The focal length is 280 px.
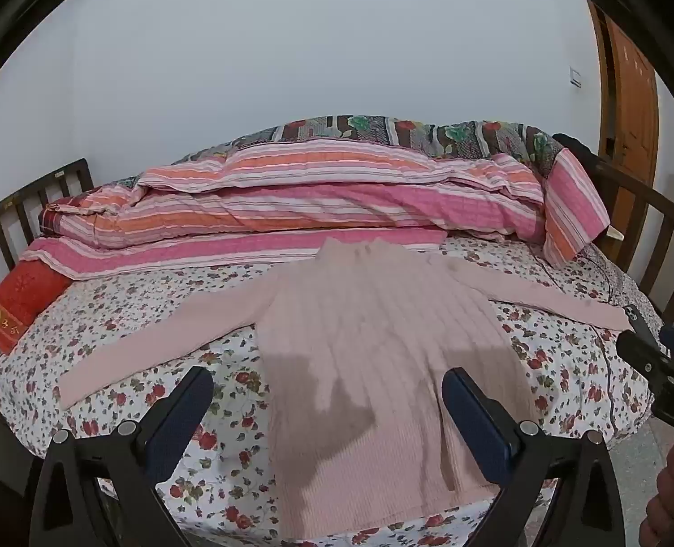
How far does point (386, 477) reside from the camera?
0.211m

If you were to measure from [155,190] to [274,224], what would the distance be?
0.359 metres

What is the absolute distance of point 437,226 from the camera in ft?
2.134

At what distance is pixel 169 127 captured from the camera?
2.398 feet

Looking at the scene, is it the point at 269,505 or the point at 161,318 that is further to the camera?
the point at 161,318

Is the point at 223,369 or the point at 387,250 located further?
the point at 387,250

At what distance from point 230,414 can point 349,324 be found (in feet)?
0.669

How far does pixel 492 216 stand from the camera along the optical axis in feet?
1.956

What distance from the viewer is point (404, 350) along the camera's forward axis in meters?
0.336

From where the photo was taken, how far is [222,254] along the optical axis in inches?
22.87

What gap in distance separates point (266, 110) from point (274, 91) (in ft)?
0.214

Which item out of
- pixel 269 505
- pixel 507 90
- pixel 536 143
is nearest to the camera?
pixel 269 505

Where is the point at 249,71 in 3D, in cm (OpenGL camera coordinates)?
(-25.9, 62.7, -64.7)

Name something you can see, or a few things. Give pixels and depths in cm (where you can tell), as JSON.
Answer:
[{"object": "rolled pink striped quilt", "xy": [314, 204], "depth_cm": 59.4}, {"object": "floral bedsheet", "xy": [162, 374], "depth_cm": 29.9}, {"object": "red pillow", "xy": [18, 302]}, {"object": "pale pink ribbed sweater", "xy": [368, 338], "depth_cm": 36.1}]

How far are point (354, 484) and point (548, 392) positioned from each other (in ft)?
0.919

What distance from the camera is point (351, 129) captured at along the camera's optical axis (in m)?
0.656

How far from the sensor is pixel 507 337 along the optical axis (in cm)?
33.8

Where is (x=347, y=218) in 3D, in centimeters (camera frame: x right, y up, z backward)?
(2.5, 12.5, -61.7)
